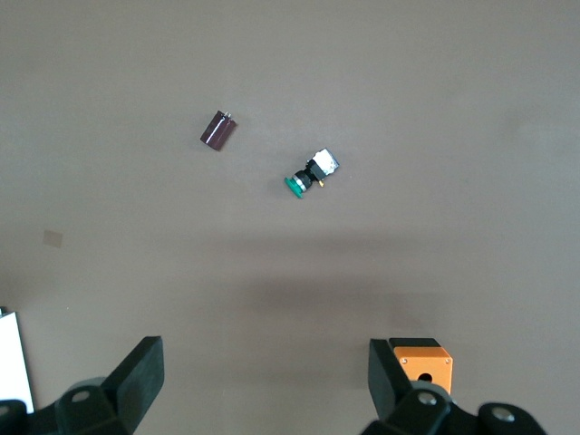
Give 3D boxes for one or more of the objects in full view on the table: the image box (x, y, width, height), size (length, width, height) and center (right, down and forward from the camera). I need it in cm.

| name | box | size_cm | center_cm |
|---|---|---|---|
| dark brown cylindrical capacitor | [200, 111, 37, 39] | [5.4, 3.2, 2.4] | [-10.4, -12.9, 52.2] |

